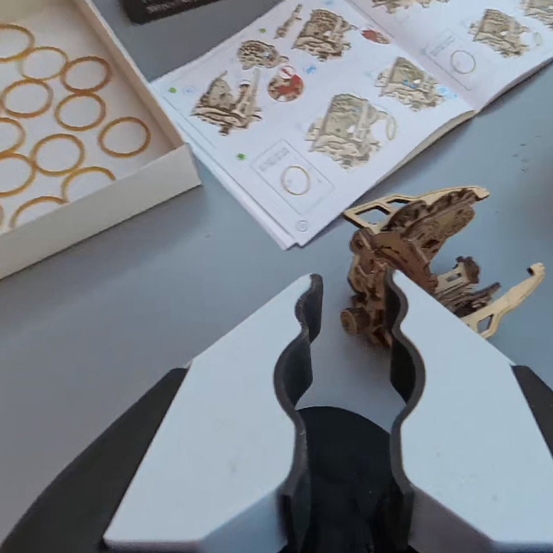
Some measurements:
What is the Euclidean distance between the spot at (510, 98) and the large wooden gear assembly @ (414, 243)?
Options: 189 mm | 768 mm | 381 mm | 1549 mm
189 mm
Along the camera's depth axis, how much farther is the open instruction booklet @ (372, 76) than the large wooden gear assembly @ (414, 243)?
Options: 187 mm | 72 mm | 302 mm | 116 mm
116 mm
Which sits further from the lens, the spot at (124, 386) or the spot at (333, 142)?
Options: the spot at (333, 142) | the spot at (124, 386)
the spot at (333, 142)
